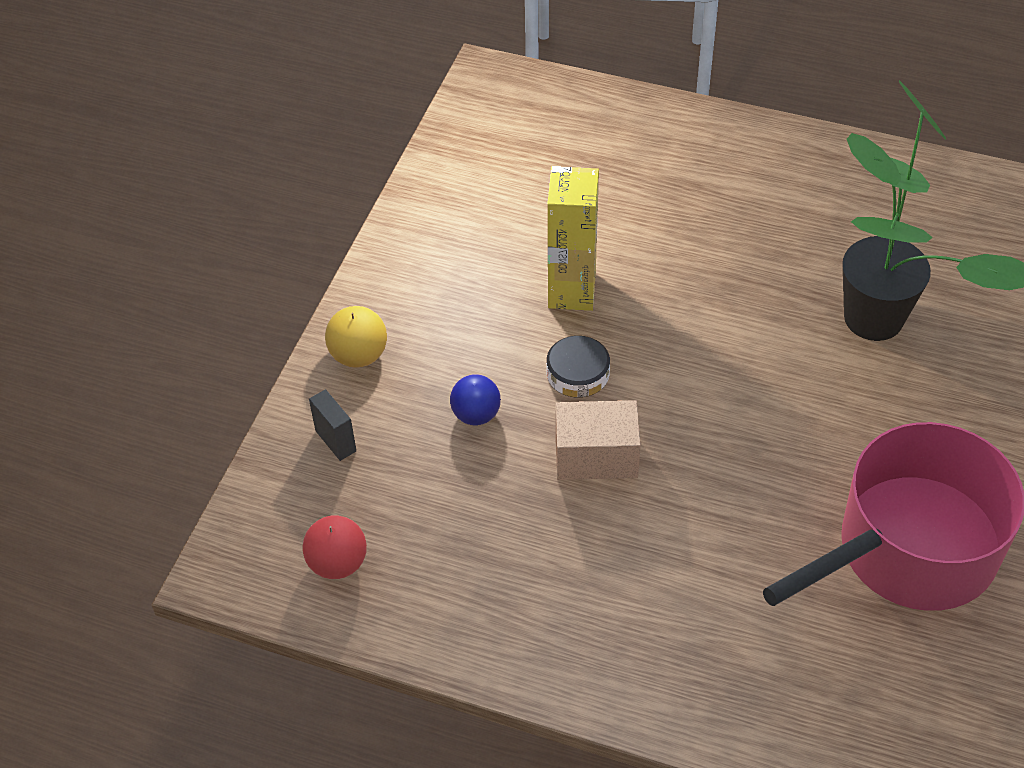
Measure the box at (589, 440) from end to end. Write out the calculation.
True size ≈ 10.4 cm
Edge pixels: (556, 441), (639, 439)
Size in pixels = √((639 − 556)² + (441 − 439)²) = 83 px
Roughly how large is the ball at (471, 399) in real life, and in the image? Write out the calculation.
True size ≈ 6.5 cm
Edge pixels: (450, 399), (500, 399)
Size in pixels = 500 − 450 = 50 px
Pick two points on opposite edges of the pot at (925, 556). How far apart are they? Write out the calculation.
True size ≈ 19.6 cm
Edge pixels: (848, 501), (979, 595)
Size in pixels = √((979 − 848)² + (595 − 501)²) = 161 px
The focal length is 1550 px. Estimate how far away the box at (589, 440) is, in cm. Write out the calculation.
Depth = focal length × true size ÷ size in pixels = 1550 × 10.4 ÷ 83 = 194.2 cm
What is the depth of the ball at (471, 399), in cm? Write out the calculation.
Depth = focal length × true size ÷ size in pixels = 1550 × 6.5 ÷ 50 = 201.5 cm
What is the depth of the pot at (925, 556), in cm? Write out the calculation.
Depth = focal length × true size ÷ size in pixels = 1550 × 19.6 ÷ 161 = 188.7 cm
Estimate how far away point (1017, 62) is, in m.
3.749
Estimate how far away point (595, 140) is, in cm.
237.3
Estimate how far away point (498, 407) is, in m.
2.023
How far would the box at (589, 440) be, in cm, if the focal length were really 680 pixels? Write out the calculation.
Depth = focal length × true size ÷ size in pixels = 680 × 10.4 ÷ 83 = 85.2 cm
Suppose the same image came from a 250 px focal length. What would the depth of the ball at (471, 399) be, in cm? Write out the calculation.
Depth = focal length × true size ÷ size in pixels = 250 × 6.5 ÷ 50 = 32.5 cm
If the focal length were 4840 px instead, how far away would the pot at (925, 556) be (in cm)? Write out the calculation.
Depth = focal length × true size ÷ size in pixels = 4840 × 19.6 ÷ 161 = 589.2 cm
